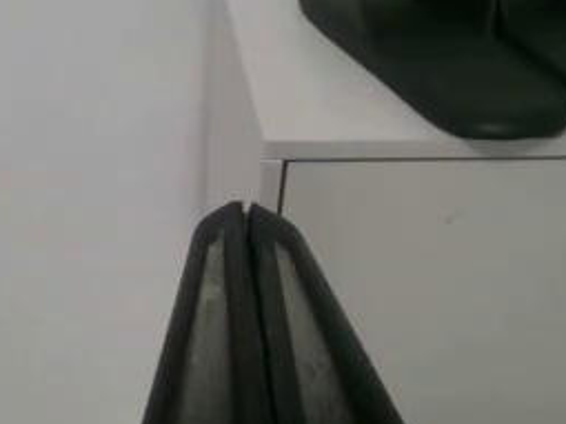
1. Along the viewing direction, how far away is the spot at pixel [500, 269]? Answer in m.
0.322
2. Give the 3D distance separating the spot at pixel [338, 94] and the spot at pixel [72, 103]. Answer in m.
0.261
3. hey which is further back, the spot at pixel [72, 103] or the spot at pixel [558, 198]
spot at pixel [72, 103]
